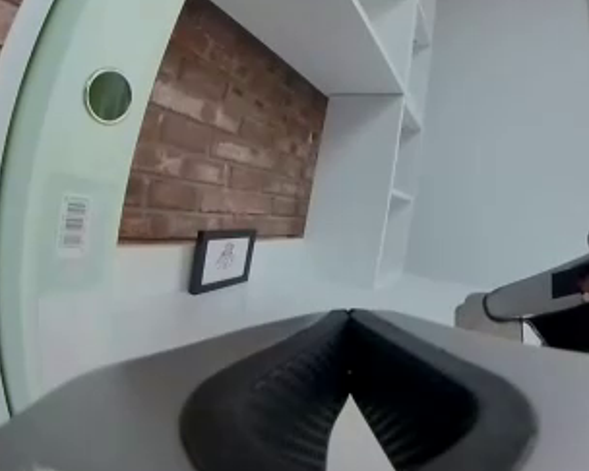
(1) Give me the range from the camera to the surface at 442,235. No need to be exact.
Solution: 115 centimeters
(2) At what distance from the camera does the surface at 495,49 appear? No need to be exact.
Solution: 95 centimeters
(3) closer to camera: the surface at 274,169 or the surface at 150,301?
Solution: the surface at 150,301
